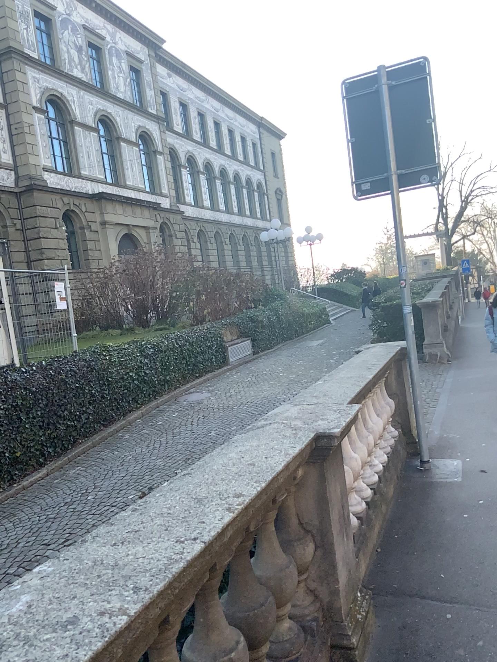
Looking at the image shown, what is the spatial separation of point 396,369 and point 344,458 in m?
2.26

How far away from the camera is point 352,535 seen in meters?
2.96

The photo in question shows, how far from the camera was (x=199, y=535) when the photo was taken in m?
1.26

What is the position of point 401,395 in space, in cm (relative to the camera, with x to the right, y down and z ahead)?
(137, 64, 489)

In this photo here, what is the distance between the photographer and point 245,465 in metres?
1.77

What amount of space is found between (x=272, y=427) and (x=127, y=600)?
1258mm

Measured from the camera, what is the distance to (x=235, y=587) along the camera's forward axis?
1.77 metres

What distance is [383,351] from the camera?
167 inches

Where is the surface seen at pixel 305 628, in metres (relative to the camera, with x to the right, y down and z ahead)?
(0.23, 1.22, 2.19)

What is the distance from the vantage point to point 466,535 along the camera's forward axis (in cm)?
343

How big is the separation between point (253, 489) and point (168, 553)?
437mm

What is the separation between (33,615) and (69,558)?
214 millimetres

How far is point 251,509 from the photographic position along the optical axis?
5.49ft

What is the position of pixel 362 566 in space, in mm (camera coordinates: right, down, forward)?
(622, 1313, 2969)

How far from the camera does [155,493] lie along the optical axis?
1.53 m

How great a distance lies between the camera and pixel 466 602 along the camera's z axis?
107 inches
